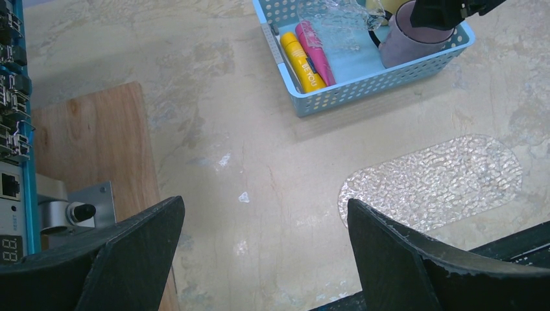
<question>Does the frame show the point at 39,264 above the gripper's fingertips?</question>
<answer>No.</answer>
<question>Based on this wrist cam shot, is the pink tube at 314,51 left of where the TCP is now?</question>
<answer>No.</answer>
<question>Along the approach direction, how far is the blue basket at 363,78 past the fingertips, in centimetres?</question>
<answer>Approximately 27.2 centimetres.</answer>
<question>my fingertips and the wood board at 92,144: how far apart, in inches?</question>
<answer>Approximately 17.0 inches.</answer>
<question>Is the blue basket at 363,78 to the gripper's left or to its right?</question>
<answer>Right.</answer>
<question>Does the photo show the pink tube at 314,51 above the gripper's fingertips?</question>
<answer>Yes.</answer>
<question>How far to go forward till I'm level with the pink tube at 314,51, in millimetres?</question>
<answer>Approximately 371 millimetres.</answer>
